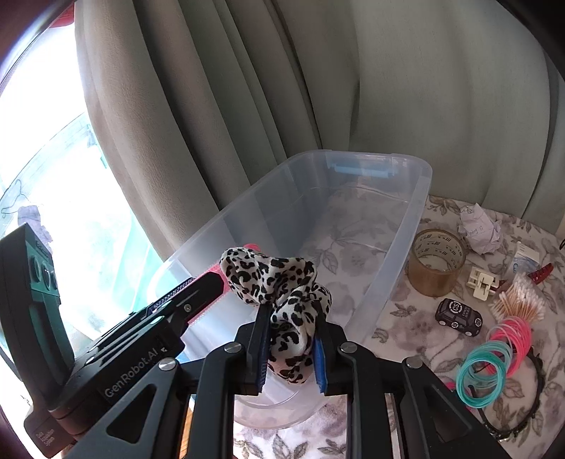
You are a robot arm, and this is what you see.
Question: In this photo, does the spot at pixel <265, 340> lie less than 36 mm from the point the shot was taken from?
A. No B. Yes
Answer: A.

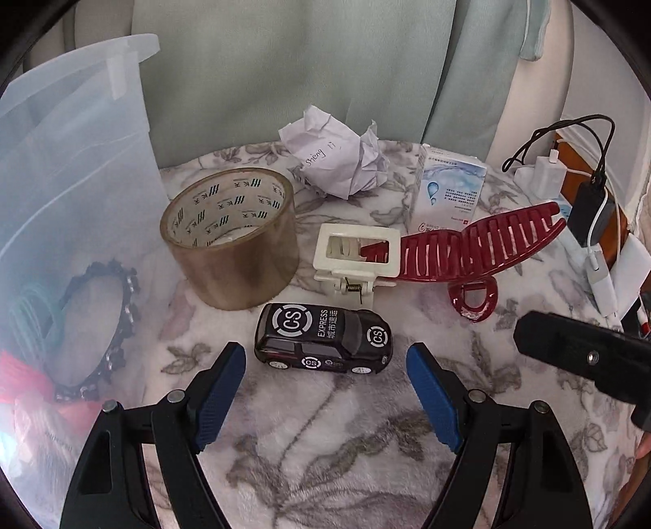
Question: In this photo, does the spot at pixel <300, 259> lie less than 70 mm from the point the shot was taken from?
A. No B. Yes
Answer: A.

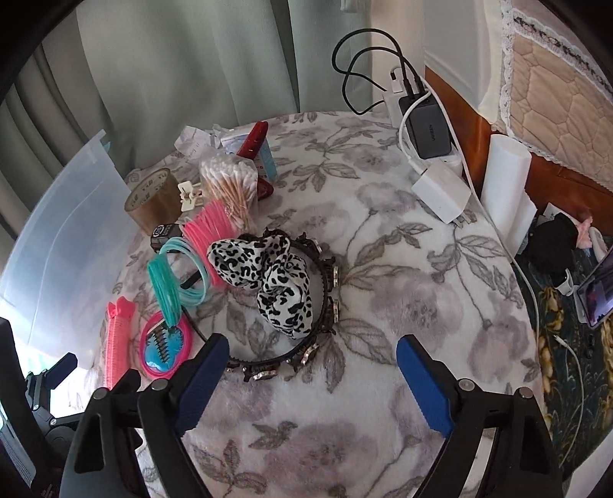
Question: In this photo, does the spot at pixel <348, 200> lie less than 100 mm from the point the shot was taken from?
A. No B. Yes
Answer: A.

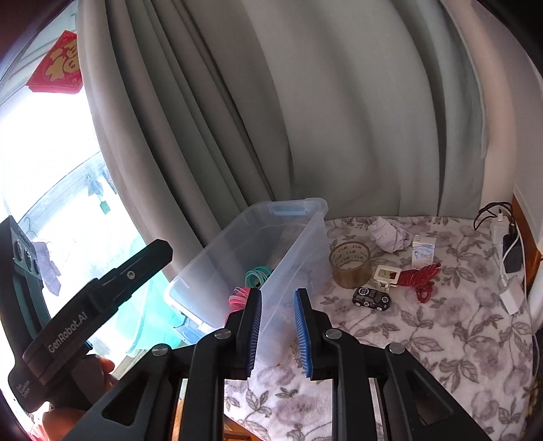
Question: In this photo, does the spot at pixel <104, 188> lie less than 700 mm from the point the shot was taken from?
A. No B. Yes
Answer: A.

